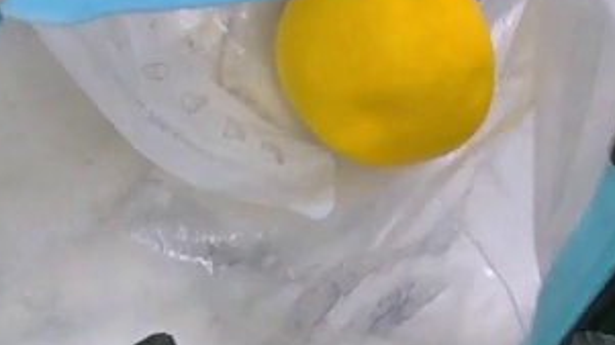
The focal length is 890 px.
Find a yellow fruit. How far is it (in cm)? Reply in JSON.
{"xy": [387, 37], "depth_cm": 27.4}
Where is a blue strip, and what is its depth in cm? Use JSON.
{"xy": [609, 221], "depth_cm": 19.6}
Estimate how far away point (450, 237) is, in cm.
36.8
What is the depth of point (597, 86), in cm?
18.1
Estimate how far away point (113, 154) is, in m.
0.278
